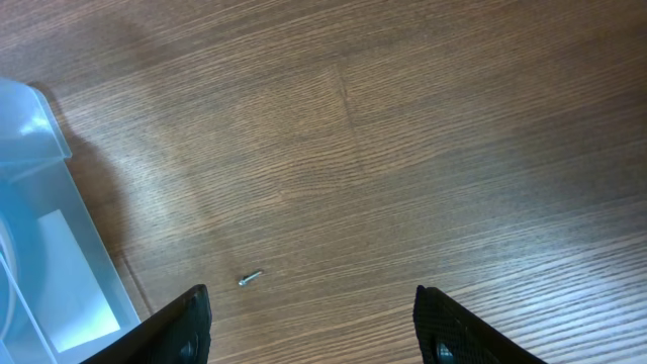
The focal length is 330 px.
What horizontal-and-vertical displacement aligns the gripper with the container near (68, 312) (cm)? left: 23.5 cm, down: 16.5 cm
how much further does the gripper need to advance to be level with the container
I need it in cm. 14.9 cm
